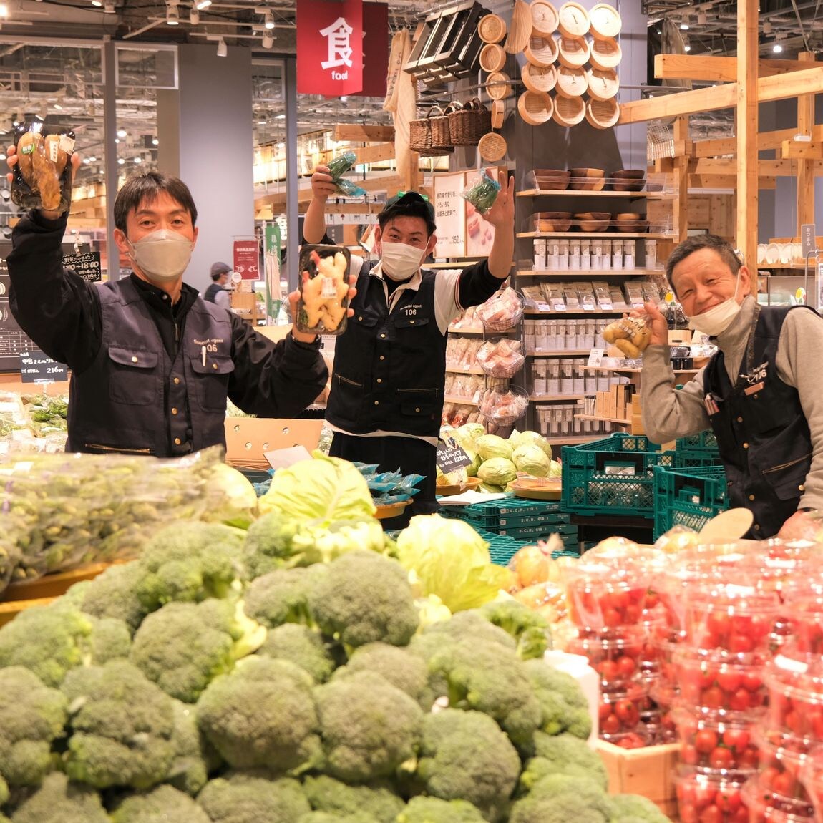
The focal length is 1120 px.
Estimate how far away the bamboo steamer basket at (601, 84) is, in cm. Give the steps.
Edges: (603, 70), (603, 100)
True span: about 25.2 cm
Apparent span = 100 - 70 = 30 px
Depth = focal length * true span / apparent span = 1120 * 25.2 / 30 = 940.8 cm
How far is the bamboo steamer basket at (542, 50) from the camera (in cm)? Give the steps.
Edges: (523, 52), (558, 52)
True span: about 27.3 cm
Apparent span = 558 - 523 = 35 px
Depth = focal length * true span / apparent span = 1120 * 27.3 / 35 = 873.6 cm
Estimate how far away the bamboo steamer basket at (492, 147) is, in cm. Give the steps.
Edges: (493, 130), (493, 163)
True span: about 27.6 cm
Apparent span = 163 - 130 = 33 px
Depth = focal length * true span / apparent span = 1120 * 27.6 / 33 = 936.7 cm
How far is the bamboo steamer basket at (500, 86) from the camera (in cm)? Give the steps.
Edges: (498, 71), (498, 101)
True span: about 24.0 cm
Apparent span = 101 - 71 = 30 px
Depth = focal length * true span / apparent span = 1120 * 24.0 / 30 = 896.0 cm
